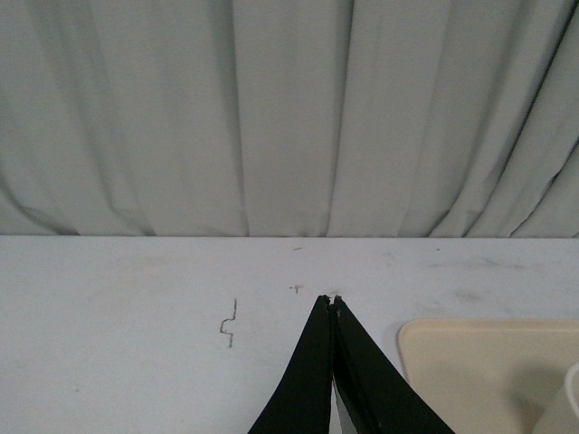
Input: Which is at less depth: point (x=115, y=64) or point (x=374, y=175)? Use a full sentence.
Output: Between point (x=115, y=64) and point (x=374, y=175), the lens is nearest to point (x=115, y=64).
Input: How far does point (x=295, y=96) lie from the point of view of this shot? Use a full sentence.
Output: Seen from the camera, point (x=295, y=96) lies at a depth of 39.5 centimetres.
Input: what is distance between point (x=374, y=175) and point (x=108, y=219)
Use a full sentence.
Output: A straight line from point (x=374, y=175) to point (x=108, y=219) would be 38.0 centimetres long.
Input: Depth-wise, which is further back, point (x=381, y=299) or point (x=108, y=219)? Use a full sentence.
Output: For point (x=381, y=299) versus point (x=108, y=219), the deeper object is point (x=108, y=219).
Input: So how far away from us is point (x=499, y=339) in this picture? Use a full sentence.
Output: Point (x=499, y=339) appears at a camera distance of 39.7 centimetres.
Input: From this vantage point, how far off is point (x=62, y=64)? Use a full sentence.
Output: The distance from the camera to point (x=62, y=64) comes out to 37.8 centimetres.
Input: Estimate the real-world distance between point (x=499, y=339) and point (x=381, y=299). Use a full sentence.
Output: distance from point (x=499, y=339) to point (x=381, y=299) is roughly 13.4 centimetres
